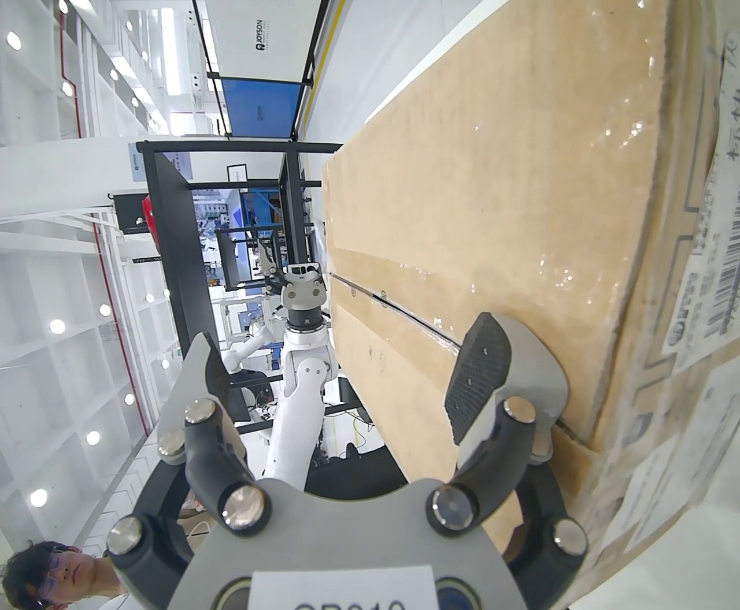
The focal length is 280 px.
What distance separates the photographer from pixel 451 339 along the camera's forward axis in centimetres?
14.3

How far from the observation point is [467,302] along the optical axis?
129 mm

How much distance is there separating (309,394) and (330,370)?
5.3 centimetres

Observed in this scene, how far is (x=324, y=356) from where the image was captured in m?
0.480

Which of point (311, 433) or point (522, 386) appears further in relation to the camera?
point (311, 433)

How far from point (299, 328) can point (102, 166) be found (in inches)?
168.28

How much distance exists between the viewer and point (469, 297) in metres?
0.128

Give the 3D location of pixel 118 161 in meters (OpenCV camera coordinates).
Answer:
(-2.880, -1.717, 3.135)

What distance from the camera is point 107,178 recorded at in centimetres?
315.5

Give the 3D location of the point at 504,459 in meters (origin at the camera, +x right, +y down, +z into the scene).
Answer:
(0.035, 0.037, 0.066)

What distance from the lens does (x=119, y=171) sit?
3.181 m

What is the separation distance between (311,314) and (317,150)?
513mm

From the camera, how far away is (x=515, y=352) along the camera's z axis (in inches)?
3.19

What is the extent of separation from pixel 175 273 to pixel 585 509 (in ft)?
2.732

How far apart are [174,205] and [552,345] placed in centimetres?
91.6

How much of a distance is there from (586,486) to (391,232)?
0.529ft

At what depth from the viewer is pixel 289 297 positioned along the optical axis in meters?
0.449

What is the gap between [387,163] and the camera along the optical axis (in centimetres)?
17.5

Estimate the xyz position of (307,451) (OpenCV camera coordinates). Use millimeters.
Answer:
(-90, 247, 470)
